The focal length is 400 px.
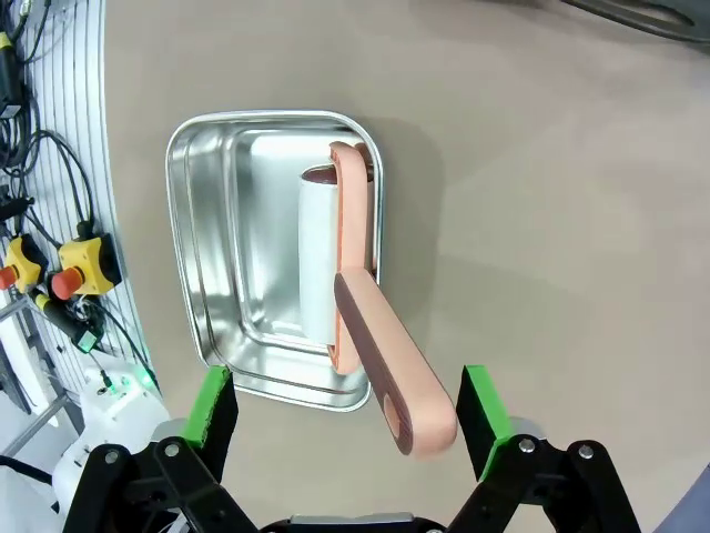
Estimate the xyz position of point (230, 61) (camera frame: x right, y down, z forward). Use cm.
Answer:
(-8.4, -14.0, 23.4)

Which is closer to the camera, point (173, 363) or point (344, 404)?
point (344, 404)

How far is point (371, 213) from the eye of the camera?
203 mm

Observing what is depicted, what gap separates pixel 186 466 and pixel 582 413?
0.298 m

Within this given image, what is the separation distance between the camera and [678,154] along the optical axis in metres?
0.184

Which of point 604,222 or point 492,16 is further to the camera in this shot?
point 604,222

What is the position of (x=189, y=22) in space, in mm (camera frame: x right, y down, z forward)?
(-118, -175, 228)

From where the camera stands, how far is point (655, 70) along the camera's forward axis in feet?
0.557

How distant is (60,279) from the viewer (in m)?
0.444

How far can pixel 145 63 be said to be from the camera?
0.247m

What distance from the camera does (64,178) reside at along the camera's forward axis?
0.497 metres

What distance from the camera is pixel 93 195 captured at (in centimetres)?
49.4

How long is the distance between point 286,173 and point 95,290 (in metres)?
0.413

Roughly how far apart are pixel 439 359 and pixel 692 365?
0.691 ft

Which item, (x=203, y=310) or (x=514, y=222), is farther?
(x=203, y=310)

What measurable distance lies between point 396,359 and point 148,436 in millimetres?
635

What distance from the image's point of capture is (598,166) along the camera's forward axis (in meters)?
0.204
